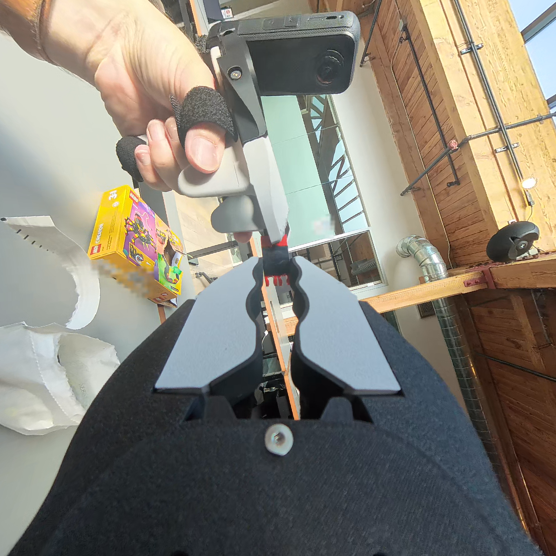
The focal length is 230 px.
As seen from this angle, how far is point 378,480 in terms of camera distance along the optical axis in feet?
0.144

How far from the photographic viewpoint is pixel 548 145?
96.88 inches

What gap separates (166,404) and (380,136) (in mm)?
4908

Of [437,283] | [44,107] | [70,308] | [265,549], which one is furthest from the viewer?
[437,283]

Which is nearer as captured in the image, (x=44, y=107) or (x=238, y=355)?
(x=238, y=355)

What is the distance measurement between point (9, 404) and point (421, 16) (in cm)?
444.7

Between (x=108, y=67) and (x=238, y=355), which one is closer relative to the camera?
(x=238, y=355)

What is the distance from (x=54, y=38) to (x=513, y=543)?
27.4 centimetres

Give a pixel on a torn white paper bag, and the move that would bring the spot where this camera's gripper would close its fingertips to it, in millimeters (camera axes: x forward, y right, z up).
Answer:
(45, 376), offset (24, -166, -81)

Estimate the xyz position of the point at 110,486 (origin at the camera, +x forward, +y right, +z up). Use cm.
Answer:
(4.3, -3.1, -3.8)

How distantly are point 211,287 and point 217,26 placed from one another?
0.670ft

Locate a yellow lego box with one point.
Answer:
[135, 243]

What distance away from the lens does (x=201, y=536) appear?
0.038 meters

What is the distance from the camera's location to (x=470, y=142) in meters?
2.526

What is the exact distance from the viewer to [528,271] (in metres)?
1.951

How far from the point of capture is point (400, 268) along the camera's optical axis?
379.3cm

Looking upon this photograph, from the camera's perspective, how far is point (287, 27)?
162 mm

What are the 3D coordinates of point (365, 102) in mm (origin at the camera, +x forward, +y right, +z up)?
(4001, 1503, 3013)

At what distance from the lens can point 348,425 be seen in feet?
0.171
